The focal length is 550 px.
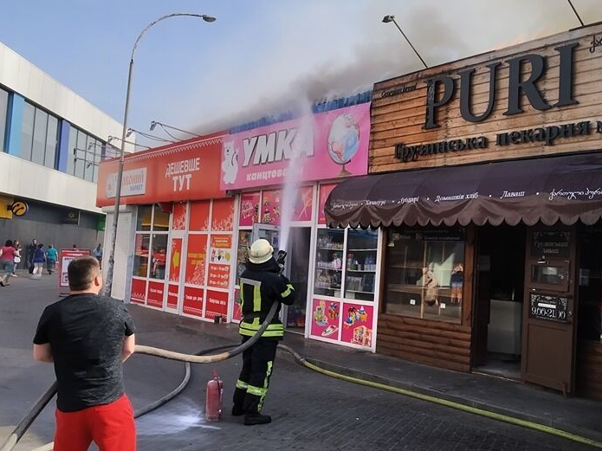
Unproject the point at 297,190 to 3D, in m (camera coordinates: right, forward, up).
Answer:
(-0.07, 11.53, 0.73)

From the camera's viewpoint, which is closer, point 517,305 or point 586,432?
point 586,432

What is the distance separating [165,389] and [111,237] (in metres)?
12.7

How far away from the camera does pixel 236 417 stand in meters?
5.94

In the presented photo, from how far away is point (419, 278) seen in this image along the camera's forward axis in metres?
9.21

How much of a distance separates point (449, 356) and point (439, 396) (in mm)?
1580

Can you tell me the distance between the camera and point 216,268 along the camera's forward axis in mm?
13679

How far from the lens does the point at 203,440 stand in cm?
517

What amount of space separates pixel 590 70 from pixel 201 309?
10.3 m

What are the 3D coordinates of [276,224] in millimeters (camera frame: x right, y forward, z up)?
(-523, 11958, 18)

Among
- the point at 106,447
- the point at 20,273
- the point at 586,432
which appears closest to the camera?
the point at 106,447

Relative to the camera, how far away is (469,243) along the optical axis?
839 cm

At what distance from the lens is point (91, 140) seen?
39.3 metres

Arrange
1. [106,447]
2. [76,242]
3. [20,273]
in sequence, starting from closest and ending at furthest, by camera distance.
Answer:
[106,447] < [20,273] < [76,242]

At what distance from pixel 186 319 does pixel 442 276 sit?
24.0 ft

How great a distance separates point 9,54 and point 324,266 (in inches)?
988

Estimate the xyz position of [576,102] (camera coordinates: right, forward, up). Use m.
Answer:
(3.65, 7.13, 1.63)

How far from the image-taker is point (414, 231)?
9308 mm

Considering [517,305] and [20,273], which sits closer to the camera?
[517,305]

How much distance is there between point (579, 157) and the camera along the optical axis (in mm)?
6812

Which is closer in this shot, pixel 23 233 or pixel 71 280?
pixel 71 280

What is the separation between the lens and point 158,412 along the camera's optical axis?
6.08m

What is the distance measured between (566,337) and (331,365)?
340 centimetres
